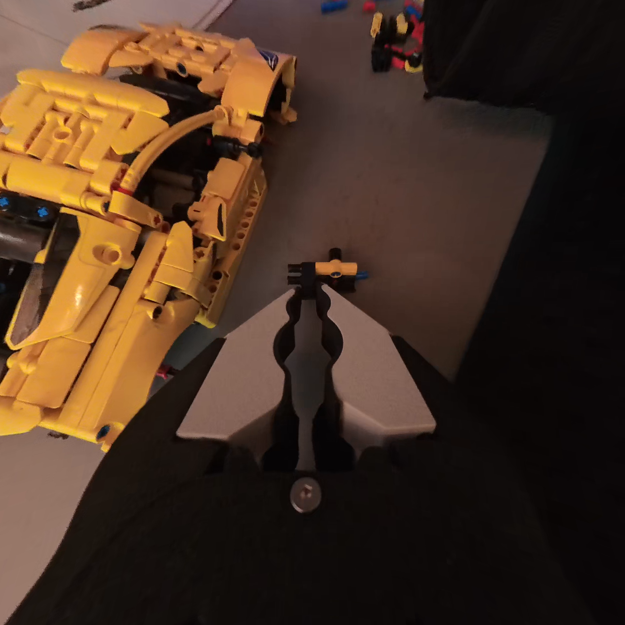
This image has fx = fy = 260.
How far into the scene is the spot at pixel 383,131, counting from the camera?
199 millimetres
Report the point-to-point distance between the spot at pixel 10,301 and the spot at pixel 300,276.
127 millimetres
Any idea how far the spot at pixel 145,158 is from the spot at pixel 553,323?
210 millimetres
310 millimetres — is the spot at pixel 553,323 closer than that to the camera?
yes
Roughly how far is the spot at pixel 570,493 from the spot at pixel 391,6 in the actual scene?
382 millimetres
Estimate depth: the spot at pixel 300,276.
152 millimetres
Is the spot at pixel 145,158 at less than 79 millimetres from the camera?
no
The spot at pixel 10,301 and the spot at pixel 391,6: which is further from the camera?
the spot at pixel 391,6
